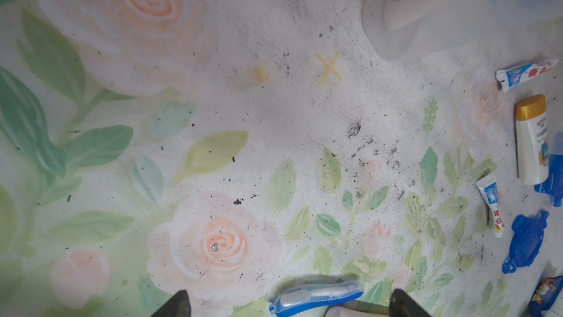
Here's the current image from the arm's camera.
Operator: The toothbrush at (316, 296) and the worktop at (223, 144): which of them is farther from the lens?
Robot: The toothbrush
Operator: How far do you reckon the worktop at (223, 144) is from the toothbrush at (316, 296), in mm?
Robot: About 167 mm
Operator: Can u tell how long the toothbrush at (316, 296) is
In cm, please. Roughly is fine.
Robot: About 11 cm
